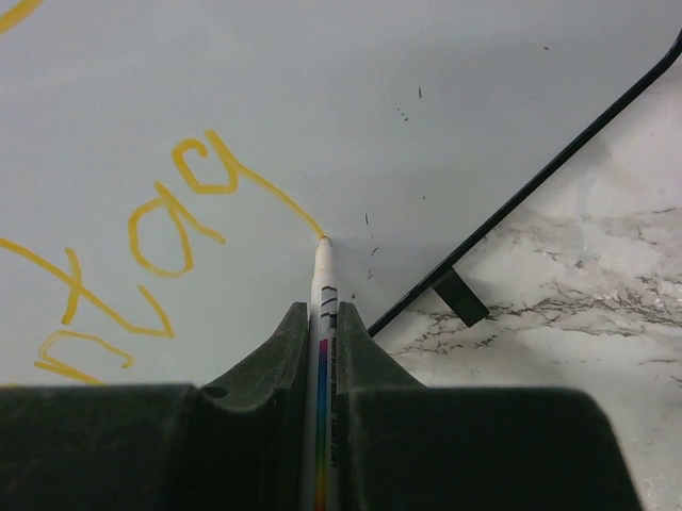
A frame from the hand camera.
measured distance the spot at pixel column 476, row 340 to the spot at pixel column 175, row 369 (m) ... 0.16
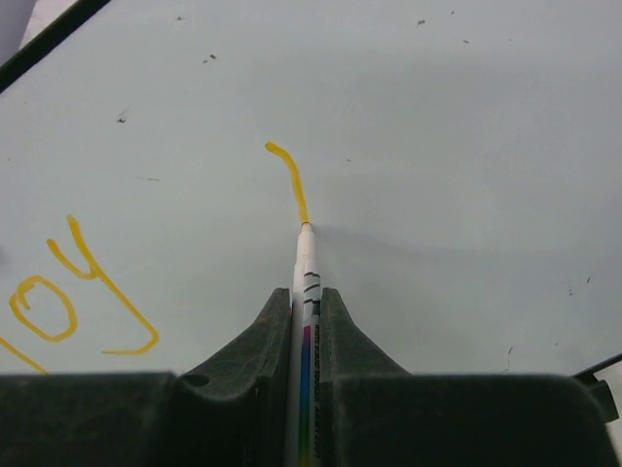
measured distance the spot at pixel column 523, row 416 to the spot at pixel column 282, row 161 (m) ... 0.14
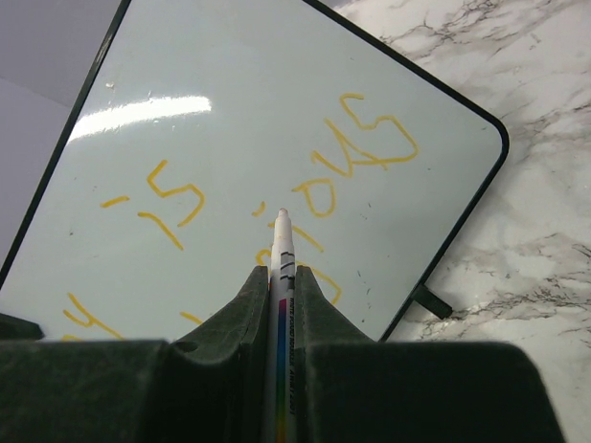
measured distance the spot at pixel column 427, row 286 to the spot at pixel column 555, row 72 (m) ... 0.20
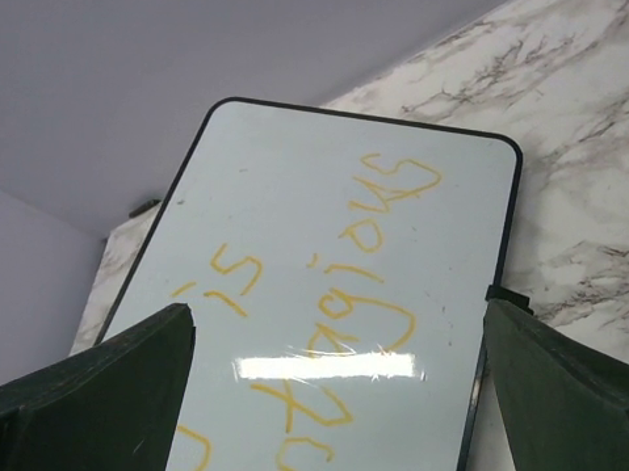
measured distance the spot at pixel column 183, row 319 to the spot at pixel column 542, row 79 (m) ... 0.47
